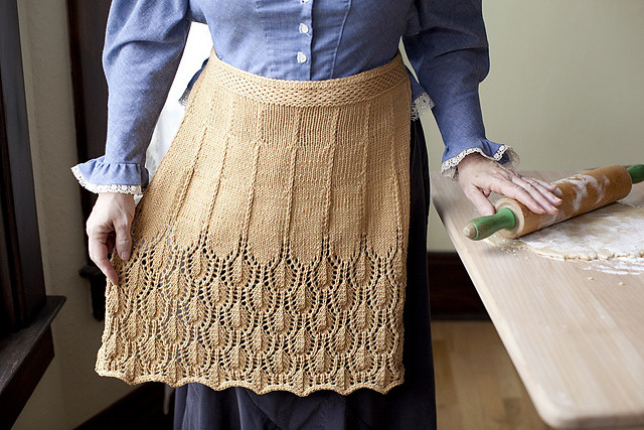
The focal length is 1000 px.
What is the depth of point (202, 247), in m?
1.69
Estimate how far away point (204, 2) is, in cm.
164.0
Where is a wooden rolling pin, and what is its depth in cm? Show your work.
Location: (572, 202)
Edges: (465, 235), (642, 172)
Size in pixels = √((642 − 465)² + (235 − 172)²) = 188 px
Actual size ≈ 32.3 cm
Distance = focal length × actual size ÷ size in pixels = 1000 × 32.3 ÷ 188 = 171.8 cm
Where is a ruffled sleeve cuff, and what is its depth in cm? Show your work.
Location: (112, 176)
Edges: (71, 171), (148, 180)
Size in pixels = √((148 − 71)² + (180 − 171)²) = 78 px
Actual size ≈ 13.1 cm
Distance = focal length × actual size ÷ size in pixels = 1000 × 13.1 ÷ 78 = 167.9 cm
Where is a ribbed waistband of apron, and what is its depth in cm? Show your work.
Location: (308, 89)
Edges: (203, 73), (405, 79)
Size in pixels = √((405 − 203)² + (79 − 73)²) = 202 px
Actual size ≈ 33.6 cm
Distance = focal length × actual size ÷ size in pixels = 1000 × 33.6 ÷ 202 = 166.3 cm
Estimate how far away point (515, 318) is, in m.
1.40
